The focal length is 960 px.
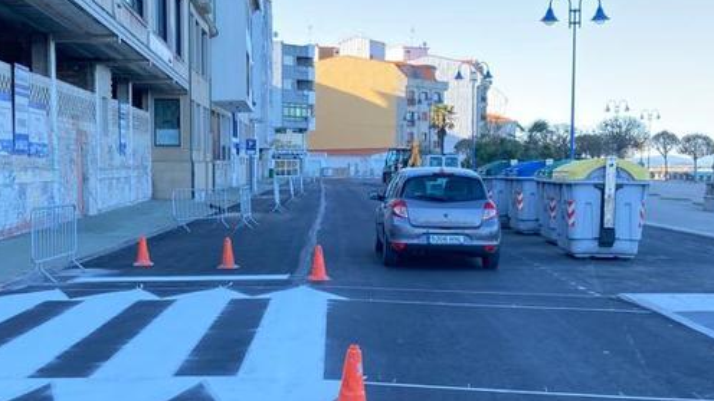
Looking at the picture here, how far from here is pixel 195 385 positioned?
7.26 meters

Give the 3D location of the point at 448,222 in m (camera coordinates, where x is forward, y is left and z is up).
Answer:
(14.64, -1.38, -0.33)

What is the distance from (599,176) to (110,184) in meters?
17.1

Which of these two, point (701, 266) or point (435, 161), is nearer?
point (701, 266)

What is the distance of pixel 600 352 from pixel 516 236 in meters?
13.8

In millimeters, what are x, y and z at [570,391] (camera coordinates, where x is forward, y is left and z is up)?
(7475, -1660, -1492)

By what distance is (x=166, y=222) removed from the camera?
25.9 meters

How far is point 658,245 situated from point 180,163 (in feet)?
79.0

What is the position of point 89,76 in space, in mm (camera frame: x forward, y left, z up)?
(28163, 7901, 3659)

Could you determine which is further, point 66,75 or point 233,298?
point 66,75

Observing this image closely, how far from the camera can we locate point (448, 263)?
16.1m

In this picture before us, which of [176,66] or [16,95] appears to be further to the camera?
[176,66]

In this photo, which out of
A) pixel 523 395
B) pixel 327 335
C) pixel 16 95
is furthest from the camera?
pixel 16 95

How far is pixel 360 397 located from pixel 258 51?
67826 millimetres

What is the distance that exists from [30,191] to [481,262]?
33.7ft

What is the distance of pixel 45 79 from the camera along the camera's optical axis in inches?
860

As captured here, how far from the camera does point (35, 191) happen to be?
20.8 m

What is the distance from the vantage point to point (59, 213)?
15.6m

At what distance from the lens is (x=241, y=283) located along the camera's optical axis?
13174 millimetres

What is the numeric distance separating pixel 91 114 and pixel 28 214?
714cm

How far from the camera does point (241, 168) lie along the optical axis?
65.6 meters

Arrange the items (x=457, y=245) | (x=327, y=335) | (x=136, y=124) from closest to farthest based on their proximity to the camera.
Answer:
1. (x=327, y=335)
2. (x=457, y=245)
3. (x=136, y=124)

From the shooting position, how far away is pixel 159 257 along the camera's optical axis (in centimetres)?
1695
